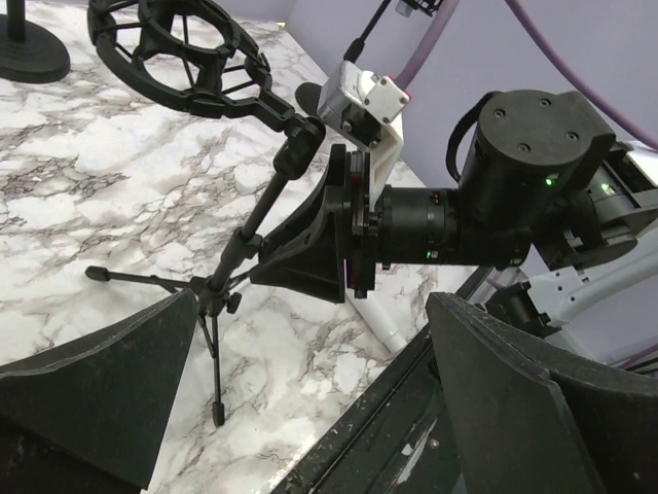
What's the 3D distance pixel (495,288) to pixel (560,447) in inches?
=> 30.0 inches.
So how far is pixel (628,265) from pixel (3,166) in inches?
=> 26.7 inches.
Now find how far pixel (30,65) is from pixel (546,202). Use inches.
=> 23.0 inches.
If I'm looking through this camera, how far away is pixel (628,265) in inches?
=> 17.4 inches.
